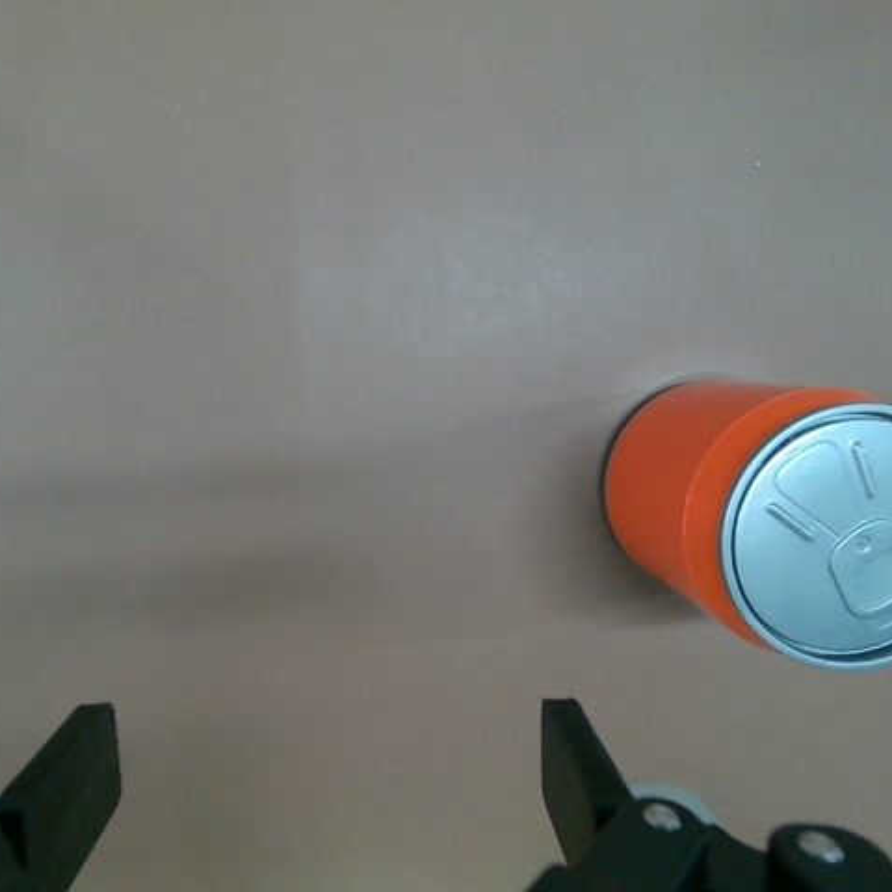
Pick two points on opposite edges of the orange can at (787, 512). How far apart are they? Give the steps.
Physical size: about 16.4 cm
Endpoints: (777, 649), (798, 388)
Size in pixels = sqrt((798 - 777)^2 + (649 - 388)^2) = 262 px
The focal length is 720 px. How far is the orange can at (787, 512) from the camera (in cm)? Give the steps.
Depth = focal length * physical size / size in pixels = 720 * 16.4 / 262 = 45.1 cm
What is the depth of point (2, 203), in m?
0.60
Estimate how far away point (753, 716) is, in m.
0.66
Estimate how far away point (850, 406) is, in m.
0.43
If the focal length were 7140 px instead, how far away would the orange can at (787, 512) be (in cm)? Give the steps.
Depth = focal length * physical size / size in pixels = 7140 * 16.4 / 262 = 446.9 cm
